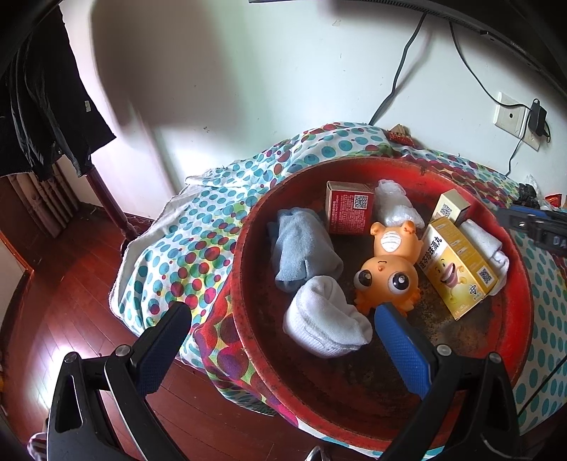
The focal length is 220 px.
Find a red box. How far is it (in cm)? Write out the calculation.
Location: (349, 213)
Endpoints: (324, 207), (372, 210)
Apparent size = √((372 - 324)² + (210 - 207)²) = 48 px
Physical size ≈ 4.6 cm
Depth = focal length × physical size / apparent size = 220 × 4.6 / 48 = 21.1 cm
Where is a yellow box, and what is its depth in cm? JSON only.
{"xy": [457, 266], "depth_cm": 14.1}
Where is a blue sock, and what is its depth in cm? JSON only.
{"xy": [301, 248], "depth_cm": 16.7}
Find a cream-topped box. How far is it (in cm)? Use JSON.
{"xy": [453, 207], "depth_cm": 16.6}
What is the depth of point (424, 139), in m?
0.373
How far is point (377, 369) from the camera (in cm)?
13.8
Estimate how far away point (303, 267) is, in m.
0.158
